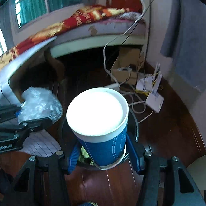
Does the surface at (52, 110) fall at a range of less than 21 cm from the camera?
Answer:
yes
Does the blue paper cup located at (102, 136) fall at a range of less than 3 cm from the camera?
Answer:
no
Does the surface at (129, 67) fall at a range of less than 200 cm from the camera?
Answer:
yes
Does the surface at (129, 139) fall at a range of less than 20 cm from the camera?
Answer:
yes
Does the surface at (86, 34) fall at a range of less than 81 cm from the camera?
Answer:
yes
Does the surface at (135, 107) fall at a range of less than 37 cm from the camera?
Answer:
no
